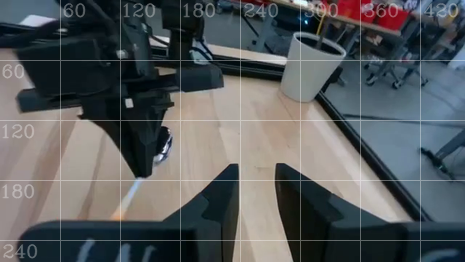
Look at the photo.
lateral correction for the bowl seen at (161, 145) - 0.091 meters left
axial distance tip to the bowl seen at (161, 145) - 0.141 meters
